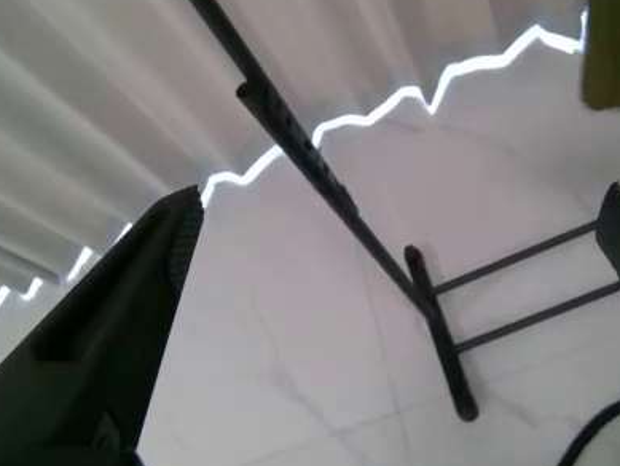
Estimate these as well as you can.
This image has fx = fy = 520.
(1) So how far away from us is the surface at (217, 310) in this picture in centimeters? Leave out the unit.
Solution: 140.0
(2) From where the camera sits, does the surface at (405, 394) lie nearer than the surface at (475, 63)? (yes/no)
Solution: Yes
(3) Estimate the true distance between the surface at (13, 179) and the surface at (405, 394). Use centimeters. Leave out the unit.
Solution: 115.6
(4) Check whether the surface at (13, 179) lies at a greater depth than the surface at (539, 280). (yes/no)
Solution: Yes
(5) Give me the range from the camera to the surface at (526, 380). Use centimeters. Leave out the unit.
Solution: 95.9
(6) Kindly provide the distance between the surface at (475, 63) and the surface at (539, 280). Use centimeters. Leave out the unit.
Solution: 67.6
